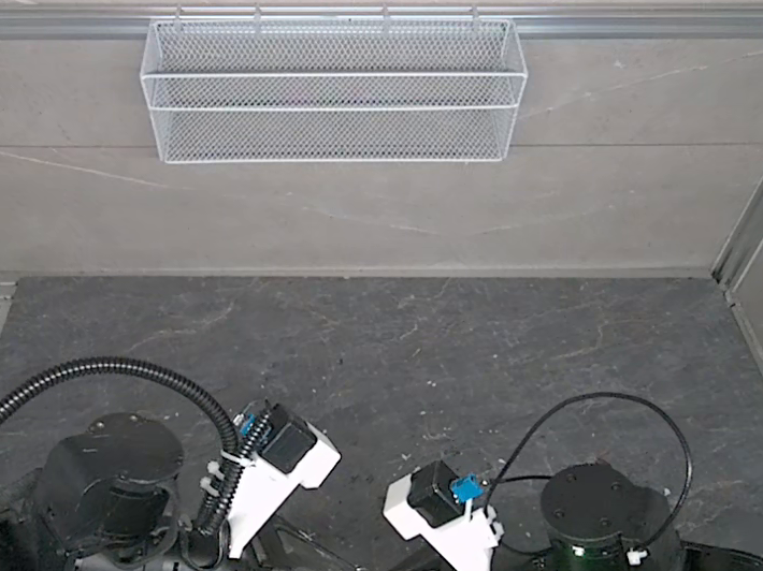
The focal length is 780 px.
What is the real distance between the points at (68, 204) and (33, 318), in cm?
17.9
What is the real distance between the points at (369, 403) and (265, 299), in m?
0.248
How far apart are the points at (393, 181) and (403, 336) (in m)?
0.225
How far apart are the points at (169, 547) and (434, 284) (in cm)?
82.6
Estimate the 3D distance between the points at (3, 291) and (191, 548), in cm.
89.9
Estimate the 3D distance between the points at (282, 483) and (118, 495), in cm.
10.7
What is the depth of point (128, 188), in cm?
113.2
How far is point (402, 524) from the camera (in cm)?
51.5
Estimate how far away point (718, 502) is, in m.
0.987
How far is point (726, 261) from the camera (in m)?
1.238
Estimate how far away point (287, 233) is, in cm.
119.9
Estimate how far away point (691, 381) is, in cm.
111.0
